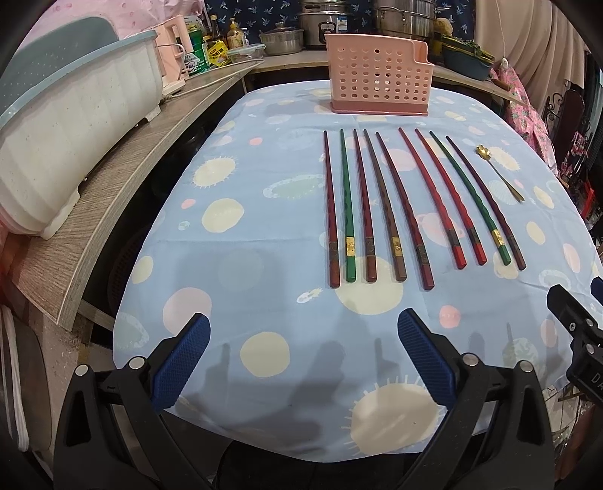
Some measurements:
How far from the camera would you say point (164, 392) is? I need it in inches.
That's 2.3 in.

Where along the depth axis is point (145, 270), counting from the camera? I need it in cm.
That's 20.2 cm.

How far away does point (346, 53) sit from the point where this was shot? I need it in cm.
I'd say 26.3 cm.

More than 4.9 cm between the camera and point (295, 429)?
Yes

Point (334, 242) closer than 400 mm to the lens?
Yes

